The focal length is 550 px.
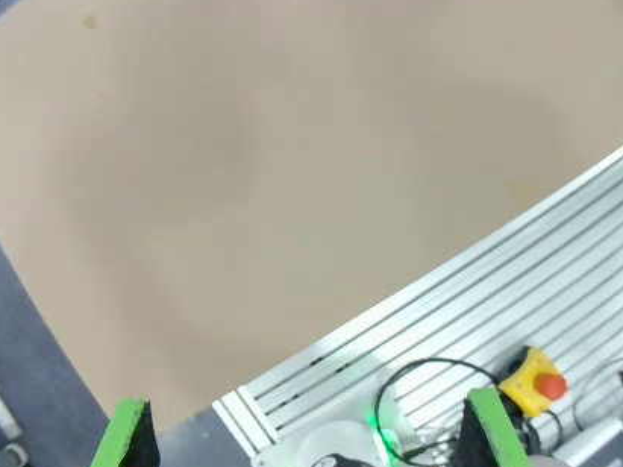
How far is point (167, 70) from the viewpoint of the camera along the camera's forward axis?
642mm

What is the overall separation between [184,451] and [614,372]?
4.206 ft

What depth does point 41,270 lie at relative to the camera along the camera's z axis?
0.656 metres

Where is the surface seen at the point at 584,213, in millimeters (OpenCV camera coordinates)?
(425, -35, 788)

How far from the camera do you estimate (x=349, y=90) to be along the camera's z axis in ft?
2.111

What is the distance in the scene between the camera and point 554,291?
0.795 m

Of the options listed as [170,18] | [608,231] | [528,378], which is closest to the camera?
[170,18]

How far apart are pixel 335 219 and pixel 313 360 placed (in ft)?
0.836

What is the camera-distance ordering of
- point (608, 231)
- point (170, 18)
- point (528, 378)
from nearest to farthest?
point (170, 18), point (528, 378), point (608, 231)

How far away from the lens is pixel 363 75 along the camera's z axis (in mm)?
642

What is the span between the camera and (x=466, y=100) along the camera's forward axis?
25.33 inches

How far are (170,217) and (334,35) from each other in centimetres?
29.7

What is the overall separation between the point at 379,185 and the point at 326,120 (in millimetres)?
100

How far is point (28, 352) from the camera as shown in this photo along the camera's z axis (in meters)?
1.593

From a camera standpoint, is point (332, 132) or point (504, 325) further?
point (504, 325)

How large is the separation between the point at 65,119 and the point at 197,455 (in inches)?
49.82

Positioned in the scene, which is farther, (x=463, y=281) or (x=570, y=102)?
(x=463, y=281)

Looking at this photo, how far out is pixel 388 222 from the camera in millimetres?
651

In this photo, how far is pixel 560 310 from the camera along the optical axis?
797mm

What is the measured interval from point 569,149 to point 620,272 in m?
0.283

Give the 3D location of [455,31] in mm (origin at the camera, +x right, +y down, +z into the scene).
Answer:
(179, -253, 639)

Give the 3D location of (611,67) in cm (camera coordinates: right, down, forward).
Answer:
(40.1, -22.6, 64.0)

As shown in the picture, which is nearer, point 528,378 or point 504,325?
point 528,378
